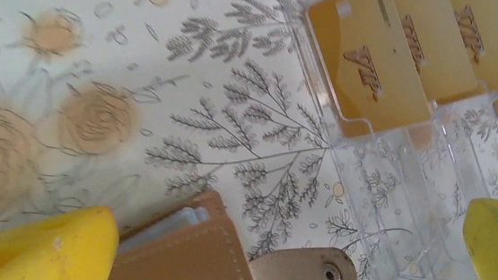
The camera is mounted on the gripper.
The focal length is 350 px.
Sideways and up-down adjustment to point the claw at the card holder at pixel (151, 275)? Answer: 4.2 centimeters left, 2.6 centimeters down.
where's the gold credit card at pixel (356, 24) from the tool tip, lateral vertical and depth Answer: 4.0 centimeters right, 1.9 centimeters up, 12.7 centimeters forward.
Are my fingertips within 5 centimeters of the strap at pixel (296, 270)? (yes/no) Answer: No.
